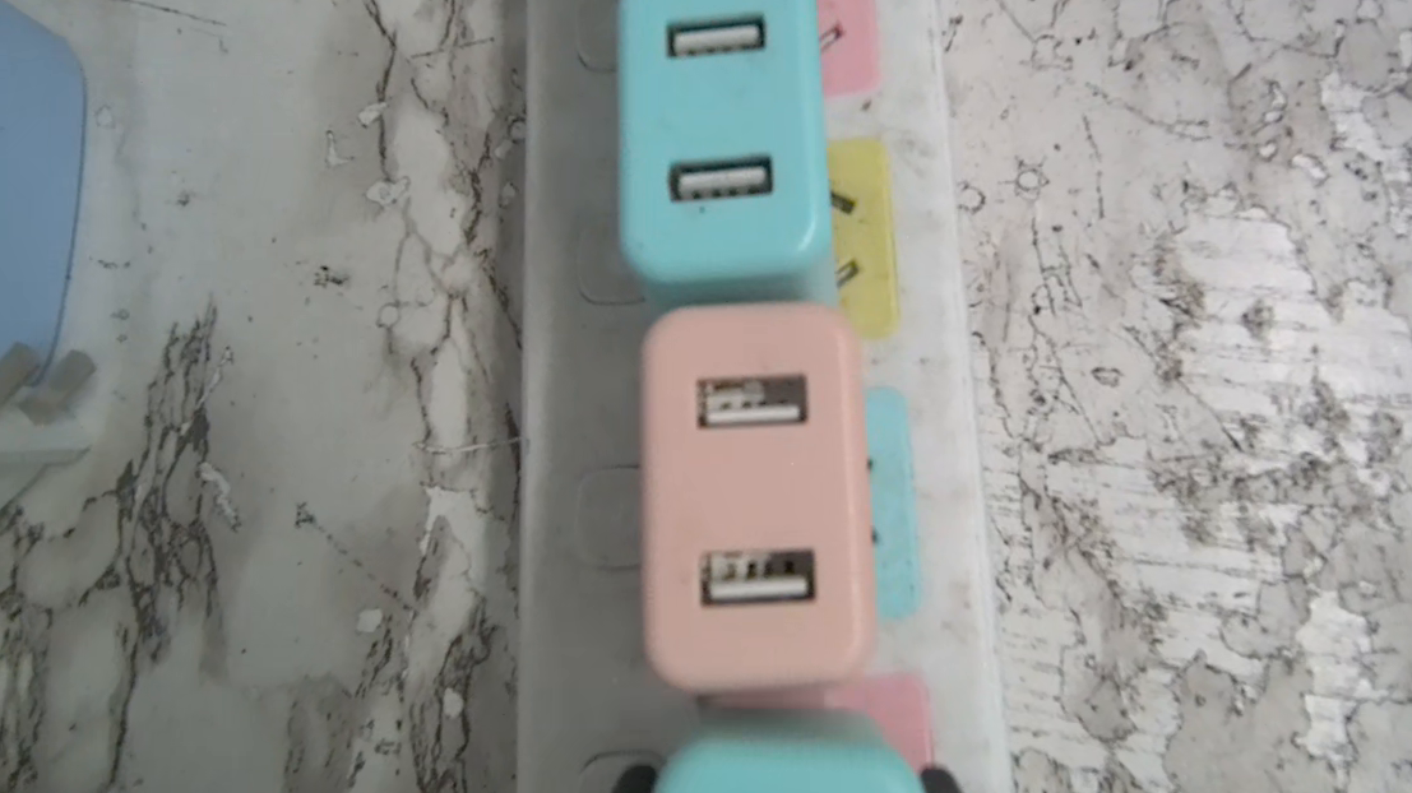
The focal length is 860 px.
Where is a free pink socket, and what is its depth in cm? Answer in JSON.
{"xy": [755, 446], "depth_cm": 9.3}
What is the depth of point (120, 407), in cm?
17.8
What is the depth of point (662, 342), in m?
0.10
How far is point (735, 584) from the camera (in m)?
0.09
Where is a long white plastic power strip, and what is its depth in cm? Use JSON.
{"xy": [602, 717], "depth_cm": 13.1}
